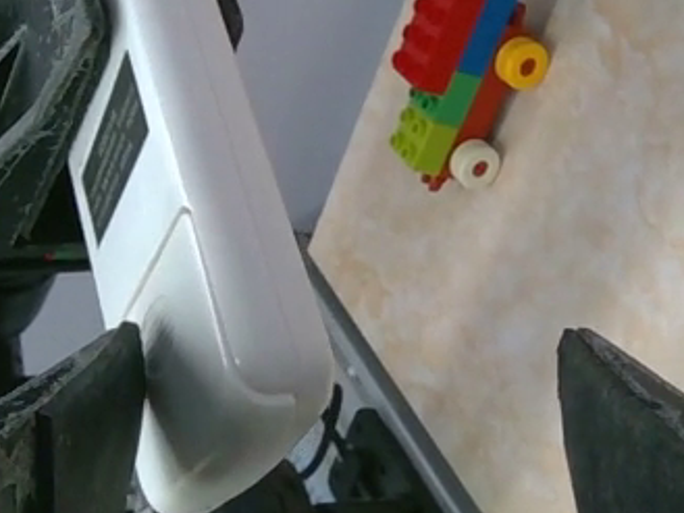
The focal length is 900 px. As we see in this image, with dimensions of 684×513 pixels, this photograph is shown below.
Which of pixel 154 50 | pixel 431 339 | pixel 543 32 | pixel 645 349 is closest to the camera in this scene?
pixel 154 50

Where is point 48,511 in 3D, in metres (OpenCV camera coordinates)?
(-0.033, 0.029, 0.103)

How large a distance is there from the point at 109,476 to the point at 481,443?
0.409 meters

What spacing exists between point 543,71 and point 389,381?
0.745 ft

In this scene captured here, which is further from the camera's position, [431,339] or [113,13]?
[431,339]

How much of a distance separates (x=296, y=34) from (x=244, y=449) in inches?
22.87

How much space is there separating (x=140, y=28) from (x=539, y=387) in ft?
1.221

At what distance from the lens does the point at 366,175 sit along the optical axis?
0.653 m

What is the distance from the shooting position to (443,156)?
51.7 cm

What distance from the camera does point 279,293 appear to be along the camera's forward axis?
12.8cm

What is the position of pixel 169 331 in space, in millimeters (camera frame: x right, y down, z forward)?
(-27, 12, 141)

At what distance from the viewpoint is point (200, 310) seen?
0.430 ft

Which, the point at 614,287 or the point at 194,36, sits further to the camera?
the point at 614,287

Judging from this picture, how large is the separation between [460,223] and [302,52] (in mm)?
219

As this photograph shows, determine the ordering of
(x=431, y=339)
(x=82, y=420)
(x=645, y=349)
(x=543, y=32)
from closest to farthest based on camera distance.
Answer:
(x=82, y=420) < (x=645, y=349) < (x=543, y=32) < (x=431, y=339)

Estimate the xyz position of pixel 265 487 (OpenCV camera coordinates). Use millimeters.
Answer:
(-40, 121, 478)

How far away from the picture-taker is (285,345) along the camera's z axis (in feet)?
0.411

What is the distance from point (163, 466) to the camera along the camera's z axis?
144 millimetres

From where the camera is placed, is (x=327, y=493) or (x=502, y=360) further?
(x=327, y=493)

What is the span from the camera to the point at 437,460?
1.775 feet

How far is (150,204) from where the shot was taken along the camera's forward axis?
0.474 feet

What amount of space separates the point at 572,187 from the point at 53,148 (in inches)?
13.44

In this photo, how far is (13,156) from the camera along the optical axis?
0.577ft
